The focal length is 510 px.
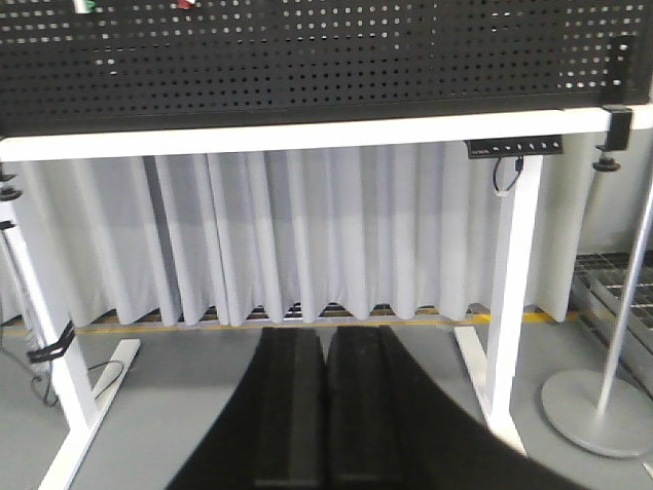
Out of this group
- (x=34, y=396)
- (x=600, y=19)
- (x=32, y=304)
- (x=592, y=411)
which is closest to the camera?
(x=600, y=19)

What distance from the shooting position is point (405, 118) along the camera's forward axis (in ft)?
2.354

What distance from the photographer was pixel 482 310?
171.7 centimetres

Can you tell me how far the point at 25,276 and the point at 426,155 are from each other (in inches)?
40.98

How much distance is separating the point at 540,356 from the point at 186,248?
1114mm

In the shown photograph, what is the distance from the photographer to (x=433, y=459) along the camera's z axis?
0.069 metres

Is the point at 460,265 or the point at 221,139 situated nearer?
the point at 221,139

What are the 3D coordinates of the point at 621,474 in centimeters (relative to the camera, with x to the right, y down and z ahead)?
(66.3, 51.5, 116.9)

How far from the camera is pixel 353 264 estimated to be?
1602 mm

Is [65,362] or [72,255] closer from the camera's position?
[65,362]

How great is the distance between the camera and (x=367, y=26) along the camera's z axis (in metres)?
0.662

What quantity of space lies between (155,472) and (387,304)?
0.858 metres

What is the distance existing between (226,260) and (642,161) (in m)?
1.336

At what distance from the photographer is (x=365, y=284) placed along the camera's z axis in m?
1.628

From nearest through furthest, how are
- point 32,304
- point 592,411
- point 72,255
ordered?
point 32,304, point 592,411, point 72,255

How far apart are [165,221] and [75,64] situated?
0.892m

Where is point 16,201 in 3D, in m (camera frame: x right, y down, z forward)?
(-0.623, -0.088, 1.032)

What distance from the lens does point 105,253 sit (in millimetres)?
1596

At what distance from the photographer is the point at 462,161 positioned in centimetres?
142.7

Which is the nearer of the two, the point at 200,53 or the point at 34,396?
the point at 200,53

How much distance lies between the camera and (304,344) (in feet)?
0.353

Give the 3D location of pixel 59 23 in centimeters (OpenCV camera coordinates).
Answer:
(-34.8, -29.0, 65.9)

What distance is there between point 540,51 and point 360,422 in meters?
0.729
